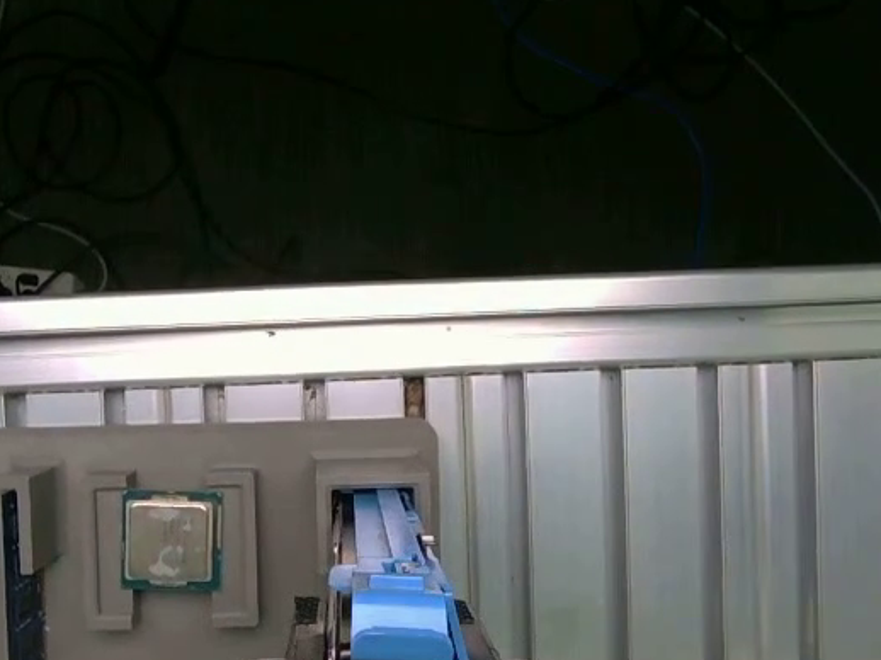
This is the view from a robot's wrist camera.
**Question:** The processor chip width?
Options: 7.4 cm | 5.2 cm | 3.7 cm | 2.6 cm
**Answer:** 3.7 cm

**Question:** Find the distance between the processor chip and the camera.
Options: 6.0 cm | 12.2 cm | 24.9 cm
**Answer:** 24.9 cm

**Question:** Work out which of the disk and the grey parts holder is closer to the camera.
Options: the disk | the grey parts holder
**Answer:** the disk

**Question:** How far off is the grey parts holder at column 264, row 453 from the processor chip at column 169, row 541?
Options: 8.3 cm | 4.8 cm
**Answer:** 4.8 cm

